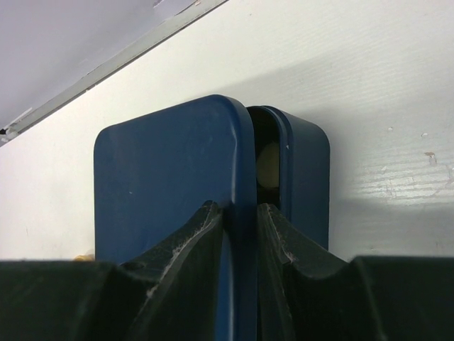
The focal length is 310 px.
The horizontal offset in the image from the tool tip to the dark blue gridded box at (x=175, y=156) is 3.7 centimeters to the left.
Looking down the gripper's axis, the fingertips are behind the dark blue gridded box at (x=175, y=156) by 3.8 centimeters.
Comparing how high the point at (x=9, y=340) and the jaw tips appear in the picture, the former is lower.
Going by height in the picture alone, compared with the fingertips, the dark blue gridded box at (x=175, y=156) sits higher.
